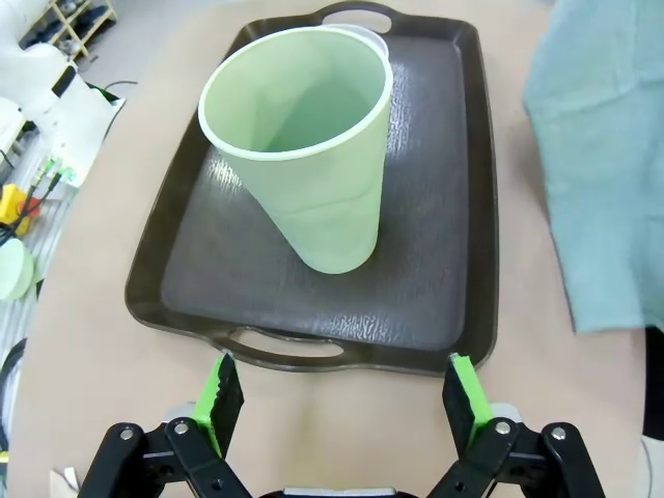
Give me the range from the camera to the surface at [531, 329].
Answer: approx. 9.7 in
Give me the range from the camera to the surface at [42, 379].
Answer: approx. 11.3 in
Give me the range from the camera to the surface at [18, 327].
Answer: approx. 18.8 in
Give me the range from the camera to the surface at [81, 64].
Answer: approx. 82.1 in
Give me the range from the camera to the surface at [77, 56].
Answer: approx. 83.6 in
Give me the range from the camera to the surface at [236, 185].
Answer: approx. 13.0 in
